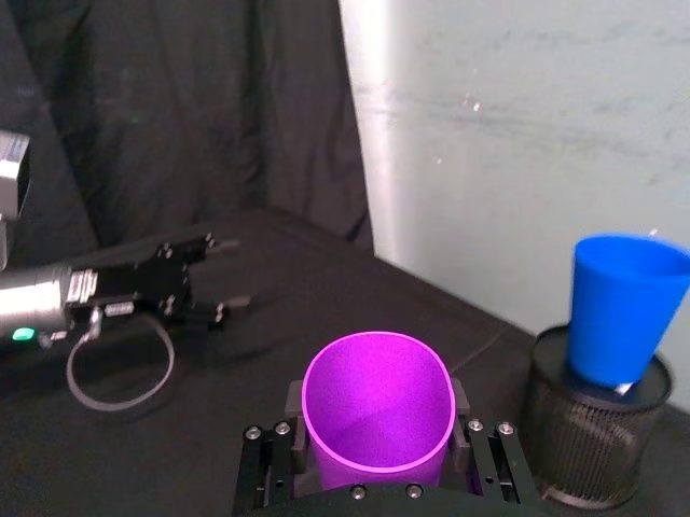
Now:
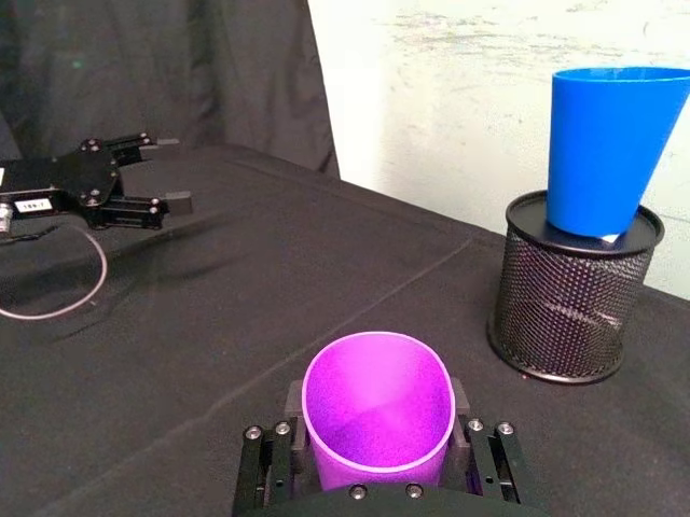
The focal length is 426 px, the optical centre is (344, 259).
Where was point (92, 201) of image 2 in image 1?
[168, 310]
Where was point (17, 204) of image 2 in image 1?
[106, 308]
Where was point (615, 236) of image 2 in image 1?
[627, 385]
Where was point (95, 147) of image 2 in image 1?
[169, 252]
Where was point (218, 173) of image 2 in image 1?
[262, 242]
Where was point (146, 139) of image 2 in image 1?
[211, 242]
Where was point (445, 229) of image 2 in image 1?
[474, 321]
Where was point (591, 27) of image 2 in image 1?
[617, 127]
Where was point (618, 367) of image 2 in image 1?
[634, 494]
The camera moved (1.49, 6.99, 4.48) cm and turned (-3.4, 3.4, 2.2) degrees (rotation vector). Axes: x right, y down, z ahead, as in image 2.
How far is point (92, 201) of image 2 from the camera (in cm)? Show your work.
Same point in image 1: (168, 310)
Lens distortion: small
Without the rotation = (168, 310) rotated by (3.4, -3.4, -2.2) degrees = (140, 293)
Disparity in y = 293 - 201 = 92 px
Pixels from centre = 293 - 259 = 34 px
Depth = (focal length × move down - pixels from centre × move ahead) / disparity = (426 × 6.99 - 34 × 4.48) / 92 = (2977.74 - 152.32) / 92 = 2825.42 / 92 = 30.7 cm
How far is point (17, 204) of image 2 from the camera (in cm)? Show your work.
Same point in image 1: (106, 308)
Lens distortion: small
Without the rotation = (106, 308) rotated by (3.4, -3.4, -2.2) degrees = (75, 294)
Disparity in y = 294 - 204 = 90 px
Pixels from centre = 294 - 259 = 35 px
Depth = (focal length × move down - pixels from centre × move ahead) / disparity = (426 × 6.99 - 35 × 4.48) / 90 = (2977.74 - 156.8) / 90 = 2820.94 / 90 = 31.3 cm
